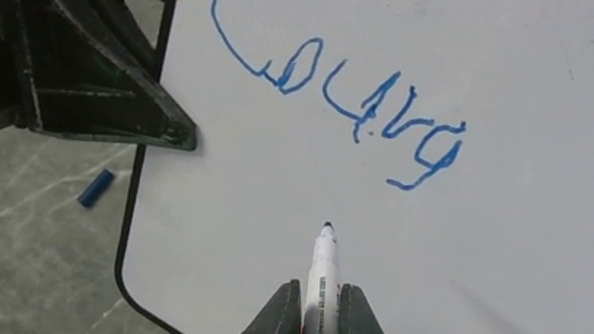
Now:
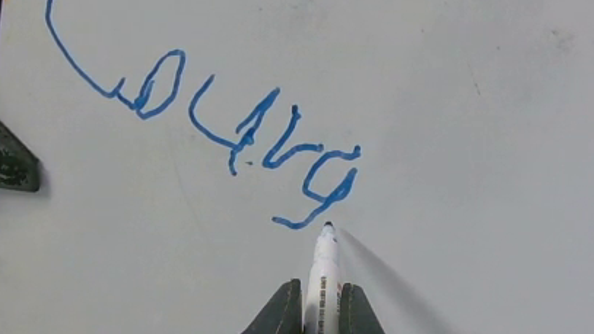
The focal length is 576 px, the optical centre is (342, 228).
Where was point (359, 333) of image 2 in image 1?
on the gripper
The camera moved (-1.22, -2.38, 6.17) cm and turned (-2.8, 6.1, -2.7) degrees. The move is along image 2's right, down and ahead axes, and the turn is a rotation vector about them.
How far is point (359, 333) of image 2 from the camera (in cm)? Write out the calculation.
Same point in image 1: it moves with the camera, so can't triangulate
Depth by eye ≈ 10.8 cm
